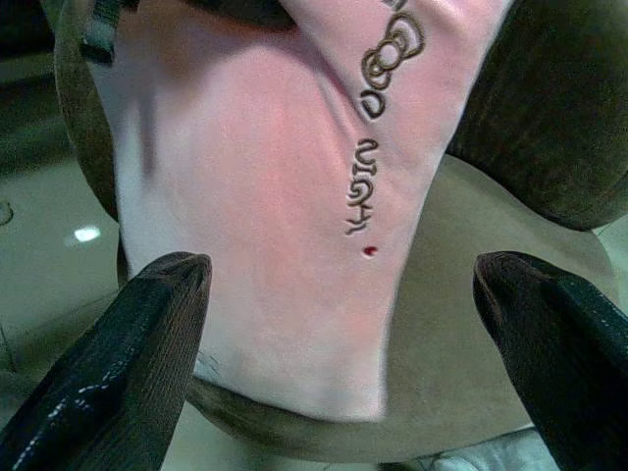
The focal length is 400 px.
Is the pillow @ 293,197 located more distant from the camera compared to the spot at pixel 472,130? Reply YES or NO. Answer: NO
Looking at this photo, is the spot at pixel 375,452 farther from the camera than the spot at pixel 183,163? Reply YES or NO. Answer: YES
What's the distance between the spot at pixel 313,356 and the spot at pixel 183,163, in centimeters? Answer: 17.5 cm
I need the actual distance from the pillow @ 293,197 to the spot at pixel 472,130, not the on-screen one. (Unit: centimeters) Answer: 59.7 cm
